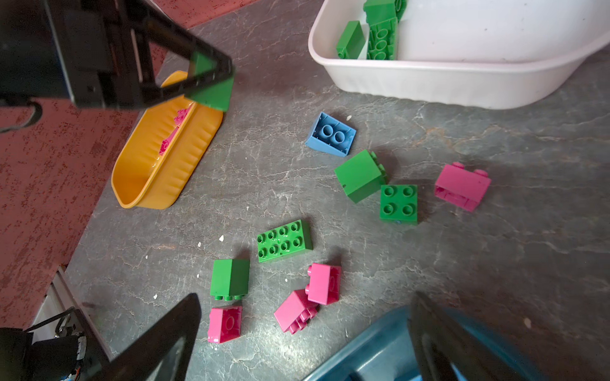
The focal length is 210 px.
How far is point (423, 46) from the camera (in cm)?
25.0
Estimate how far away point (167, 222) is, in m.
0.398
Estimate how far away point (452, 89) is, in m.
0.188
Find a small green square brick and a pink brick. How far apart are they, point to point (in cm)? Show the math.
Small green square brick: at (399, 196), depth ≈ 19.8 cm
Pink brick: at (325, 282), depth ≈ 19.6 cm
Gap in the image plane ≈ 10.1 cm
Depth gap = 19.8 − 19.6 = 0.2 cm
Total distance = √(gap in the image plane² + depth gap²) = √(10.1² + 0.2²) = 10.1 cm
